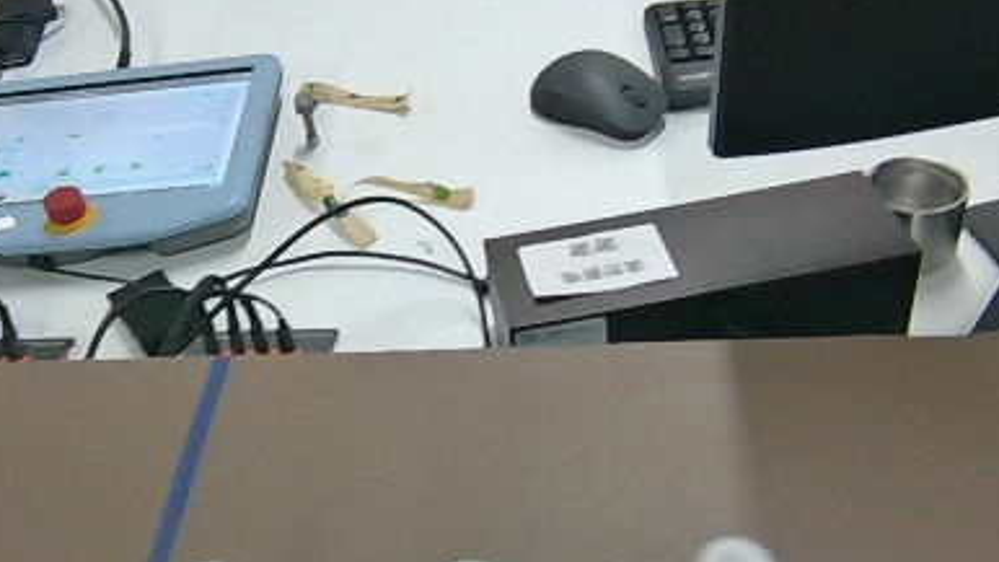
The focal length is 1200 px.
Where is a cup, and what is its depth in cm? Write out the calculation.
Pixel: (922, 190)
Endpoints: (905, 158), (957, 250)
Apparent span = √((957 − 905)² + (250 − 158)²) = 106 px
Real span ≈ 6.2 cm
Depth = focal length × real span / apparent span = 1200 × 6.2 / 106 = 70.2 cm
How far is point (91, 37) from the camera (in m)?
1.111
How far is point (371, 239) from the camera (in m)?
0.820
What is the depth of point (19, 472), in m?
0.559
